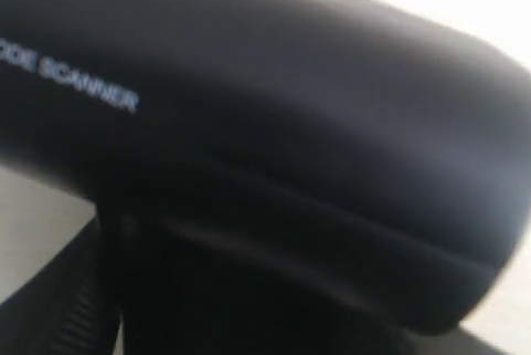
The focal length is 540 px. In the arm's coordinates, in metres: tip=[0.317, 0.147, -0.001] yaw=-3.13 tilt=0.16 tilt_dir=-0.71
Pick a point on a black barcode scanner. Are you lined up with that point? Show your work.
Black barcode scanner: pixel (316, 134)
Going straight down, the gripper lands at: (217, 258)
Offset right in the picture ≈ 0.015 m
Offset up in the picture ≈ 0.044 m
Picture right, in the arm's axes = (cos(yaw), sin(yaw)) = (cos(-3.13), sin(-3.13)) = (-1.000, -0.012)
Picture up, in the arm's axes = (-sin(yaw), cos(yaw)) = (0.012, -1.000)
Move = offset right × picture right + offset up × picture up = 0.015 × (-1.000, -0.012) + 0.044 × (0.012, -1.000) = (-0.014, -0.044) m
Goal = tip + move = (0.317, 0.147) + (-0.014, -0.044) = (0.303, 0.103) m
Distance to move = √((-0.014)² + (-0.044)²) = 0.046 m
Lined up (within 0.02 m)? 0.046 ≥ 0.02, so no
